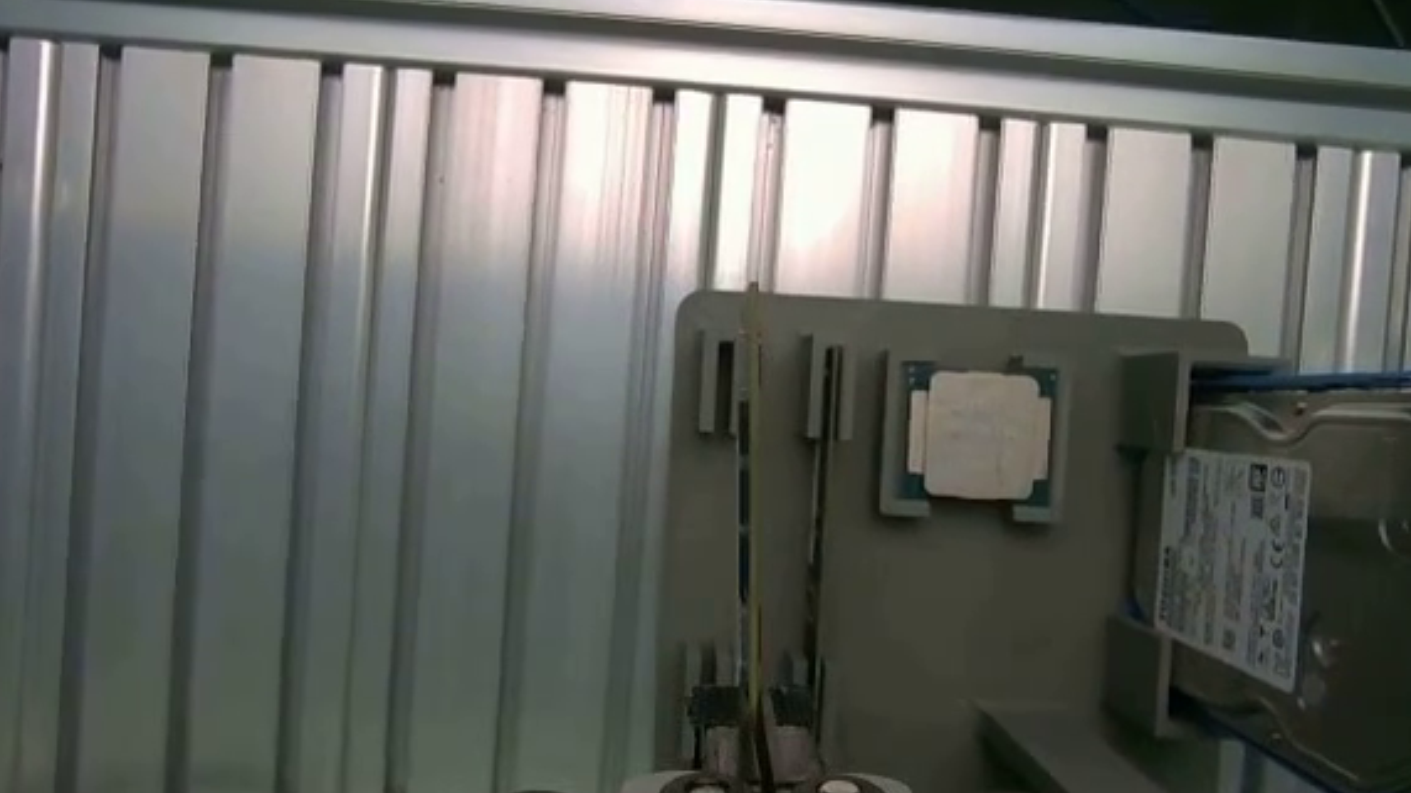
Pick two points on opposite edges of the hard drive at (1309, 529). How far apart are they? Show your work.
Actual span ≈ 10.0 cm
Endpoints: (1309, 394), (1309, 774)
Span in the image = 774 - 394 = 380 px
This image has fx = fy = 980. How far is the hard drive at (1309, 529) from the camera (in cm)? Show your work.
Depth = focal length * actual span / span in the image = 980 * 10.0 / 380 = 25.8 cm
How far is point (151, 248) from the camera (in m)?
0.349
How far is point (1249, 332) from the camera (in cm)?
35.7
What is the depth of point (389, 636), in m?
0.353
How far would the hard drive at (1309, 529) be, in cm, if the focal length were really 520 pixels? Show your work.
Depth = focal length * actual span / span in the image = 520 * 10.0 / 380 = 13.7 cm
